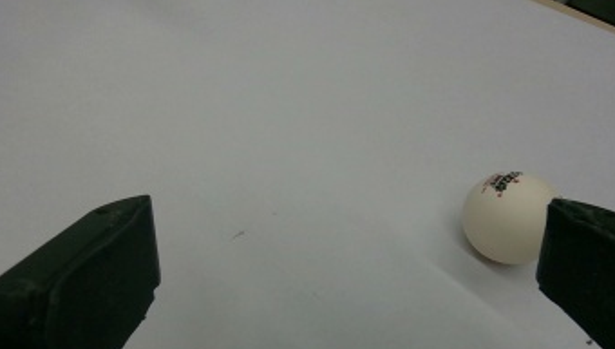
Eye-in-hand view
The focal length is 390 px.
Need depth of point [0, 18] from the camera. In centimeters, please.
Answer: about 25.7 centimeters
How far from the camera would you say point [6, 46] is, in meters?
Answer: about 0.239 meters
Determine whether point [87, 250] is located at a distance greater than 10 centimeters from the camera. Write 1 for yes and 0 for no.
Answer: 0
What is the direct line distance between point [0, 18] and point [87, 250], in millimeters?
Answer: about 275 millimeters
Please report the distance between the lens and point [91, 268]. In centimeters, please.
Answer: about 6.4 centimeters
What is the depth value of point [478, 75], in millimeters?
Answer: about 281 millimeters
